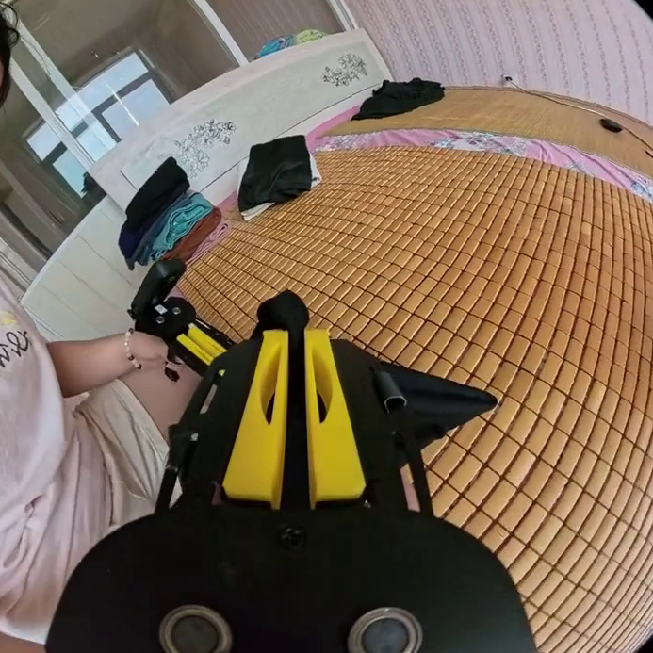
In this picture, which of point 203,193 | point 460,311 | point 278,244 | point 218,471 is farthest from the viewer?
point 203,193

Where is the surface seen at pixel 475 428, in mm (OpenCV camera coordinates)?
(158, 103, 243)

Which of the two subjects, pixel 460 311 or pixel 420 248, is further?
pixel 420 248

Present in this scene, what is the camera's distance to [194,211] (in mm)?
686

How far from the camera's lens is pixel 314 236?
1.875 ft

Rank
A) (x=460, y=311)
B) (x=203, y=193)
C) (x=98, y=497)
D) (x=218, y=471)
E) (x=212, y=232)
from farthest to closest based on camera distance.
(x=203, y=193), (x=212, y=232), (x=460, y=311), (x=98, y=497), (x=218, y=471)

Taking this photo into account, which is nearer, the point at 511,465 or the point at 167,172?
the point at 511,465

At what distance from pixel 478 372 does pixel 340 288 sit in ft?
0.81

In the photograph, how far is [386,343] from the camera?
34.6 centimetres

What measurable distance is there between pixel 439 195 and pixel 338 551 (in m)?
0.61

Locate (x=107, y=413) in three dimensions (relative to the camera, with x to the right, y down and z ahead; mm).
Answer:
(-342, 138, 313)

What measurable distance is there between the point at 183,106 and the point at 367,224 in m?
1.04

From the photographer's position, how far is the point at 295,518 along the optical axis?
0.05 m

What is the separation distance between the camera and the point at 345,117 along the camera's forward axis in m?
1.18

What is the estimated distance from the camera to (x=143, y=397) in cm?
36.5

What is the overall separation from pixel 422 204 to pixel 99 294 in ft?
4.62

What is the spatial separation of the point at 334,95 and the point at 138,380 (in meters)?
1.59

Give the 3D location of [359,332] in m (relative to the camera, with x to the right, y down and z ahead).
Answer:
(0.047, 0.008, 0.373)

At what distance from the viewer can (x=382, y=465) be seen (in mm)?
64

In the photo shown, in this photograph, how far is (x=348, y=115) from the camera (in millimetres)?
1180

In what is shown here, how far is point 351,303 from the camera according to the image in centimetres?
41.0

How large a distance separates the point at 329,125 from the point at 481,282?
4.235 feet

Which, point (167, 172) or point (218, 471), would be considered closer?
point (218, 471)
